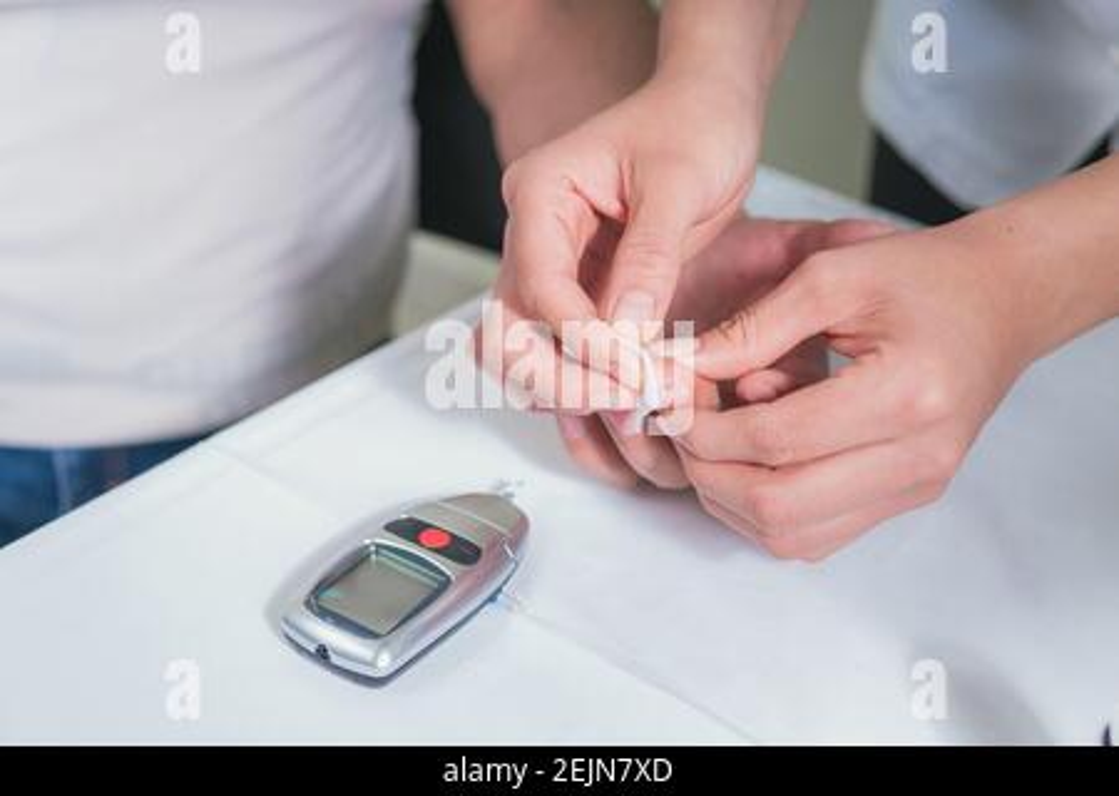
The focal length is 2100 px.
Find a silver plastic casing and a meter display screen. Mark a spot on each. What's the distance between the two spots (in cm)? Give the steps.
Silver plastic casing: pixel (431, 615), depth ≈ 66.0 cm
Meter display screen: pixel (381, 590), depth ≈ 67.0 cm
Difference in the image plane ≈ 1.8 cm
Depth difference = 67.0 - 66.0 = 1.0 cm
Straight-line distance = √(difference in the image plane² + depth difference²) = √(1.8² + 1.0²) = 2.1 cm
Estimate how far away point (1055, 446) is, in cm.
75.6
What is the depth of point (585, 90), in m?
0.845
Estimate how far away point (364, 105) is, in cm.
89.0
